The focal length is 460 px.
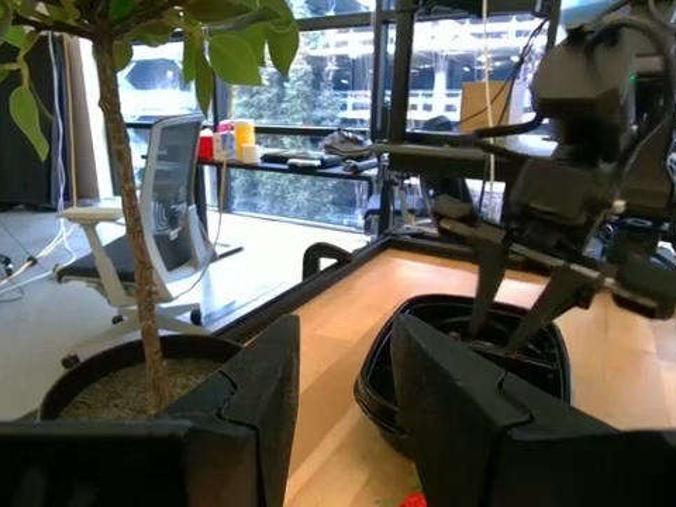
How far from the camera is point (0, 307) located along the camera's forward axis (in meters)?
2.45

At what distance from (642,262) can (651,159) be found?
0.37 m

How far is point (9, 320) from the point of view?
230.8 centimetres

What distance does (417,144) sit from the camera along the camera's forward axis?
1243mm

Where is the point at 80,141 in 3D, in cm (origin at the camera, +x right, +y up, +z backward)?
(-231.7, 101.0, -394.3)

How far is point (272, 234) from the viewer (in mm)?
3750

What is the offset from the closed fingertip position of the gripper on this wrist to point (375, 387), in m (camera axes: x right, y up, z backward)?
(0.026, -0.083, -0.241)

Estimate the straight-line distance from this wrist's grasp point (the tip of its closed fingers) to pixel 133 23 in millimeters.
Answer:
188

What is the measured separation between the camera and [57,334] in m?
2.18

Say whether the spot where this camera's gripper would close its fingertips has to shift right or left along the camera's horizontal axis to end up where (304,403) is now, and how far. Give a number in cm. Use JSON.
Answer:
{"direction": "left", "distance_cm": 3.1}

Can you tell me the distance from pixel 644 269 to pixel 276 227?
3.65m

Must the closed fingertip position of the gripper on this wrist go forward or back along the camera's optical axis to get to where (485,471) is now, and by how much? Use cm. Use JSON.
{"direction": "back", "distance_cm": 4.7}

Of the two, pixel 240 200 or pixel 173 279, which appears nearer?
pixel 173 279

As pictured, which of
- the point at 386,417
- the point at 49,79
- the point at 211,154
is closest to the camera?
the point at 386,417

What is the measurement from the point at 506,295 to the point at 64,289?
285.3 cm

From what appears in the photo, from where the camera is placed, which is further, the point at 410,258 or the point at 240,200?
the point at 240,200

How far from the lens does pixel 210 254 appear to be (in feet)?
6.81

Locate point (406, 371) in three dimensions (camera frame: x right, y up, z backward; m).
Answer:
(0.014, -0.024, -0.093)

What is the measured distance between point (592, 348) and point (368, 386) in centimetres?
30.5

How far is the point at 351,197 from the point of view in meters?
3.52

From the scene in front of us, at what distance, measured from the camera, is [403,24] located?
1138mm

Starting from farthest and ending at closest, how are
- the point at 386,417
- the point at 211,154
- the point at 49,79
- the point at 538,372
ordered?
the point at 49,79
the point at 211,154
the point at 538,372
the point at 386,417

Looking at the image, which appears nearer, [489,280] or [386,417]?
[386,417]

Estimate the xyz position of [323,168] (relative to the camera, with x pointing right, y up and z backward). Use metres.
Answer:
(-0.077, 0.423, -2.272)

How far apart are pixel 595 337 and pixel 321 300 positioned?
0.32m

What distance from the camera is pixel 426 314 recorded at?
488mm

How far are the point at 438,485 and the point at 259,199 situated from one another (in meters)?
3.82
